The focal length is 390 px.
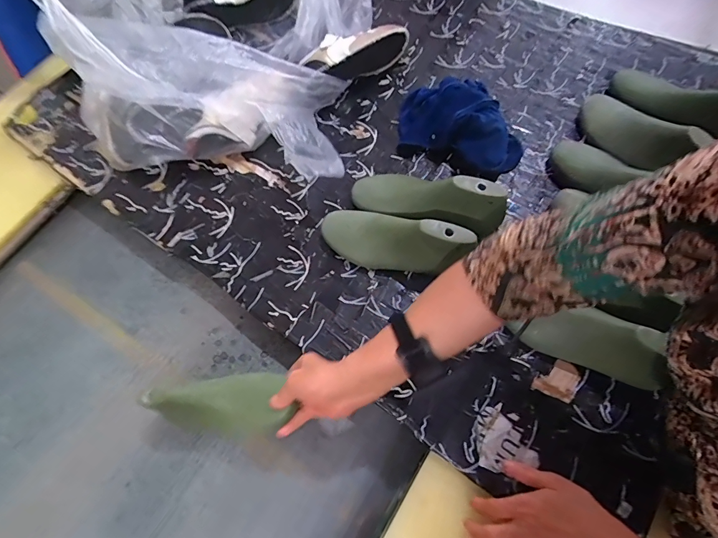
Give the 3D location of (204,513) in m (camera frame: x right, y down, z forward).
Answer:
(-0.212, 0.336, 0.540)

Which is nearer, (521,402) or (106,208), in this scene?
(521,402)

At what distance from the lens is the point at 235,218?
637 mm

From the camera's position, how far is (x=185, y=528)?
53.4 centimetres

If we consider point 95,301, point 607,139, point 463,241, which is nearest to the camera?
point 463,241

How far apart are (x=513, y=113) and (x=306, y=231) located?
1.317 ft

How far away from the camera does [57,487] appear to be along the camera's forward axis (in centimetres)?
53.9

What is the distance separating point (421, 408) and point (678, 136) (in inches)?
19.04

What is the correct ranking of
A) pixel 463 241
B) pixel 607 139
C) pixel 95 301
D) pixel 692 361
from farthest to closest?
pixel 95 301
pixel 607 139
pixel 463 241
pixel 692 361

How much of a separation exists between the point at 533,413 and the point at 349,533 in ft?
0.926

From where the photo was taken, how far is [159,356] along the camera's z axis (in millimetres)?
617

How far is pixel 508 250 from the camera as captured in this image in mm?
355

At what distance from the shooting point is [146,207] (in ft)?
2.155

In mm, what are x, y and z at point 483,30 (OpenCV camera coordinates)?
(237, -452, 746)

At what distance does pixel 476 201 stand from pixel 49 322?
70.5 cm

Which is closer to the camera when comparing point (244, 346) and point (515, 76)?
point (244, 346)

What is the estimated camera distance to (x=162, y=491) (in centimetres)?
55.0

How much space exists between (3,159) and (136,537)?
684mm

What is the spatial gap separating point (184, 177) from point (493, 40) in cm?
61.1

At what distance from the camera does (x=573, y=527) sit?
15.93 inches

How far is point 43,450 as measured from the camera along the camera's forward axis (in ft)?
1.848

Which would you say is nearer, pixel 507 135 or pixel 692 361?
pixel 692 361

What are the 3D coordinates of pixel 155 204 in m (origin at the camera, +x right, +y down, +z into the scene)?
(-0.339, -0.108, 0.656)
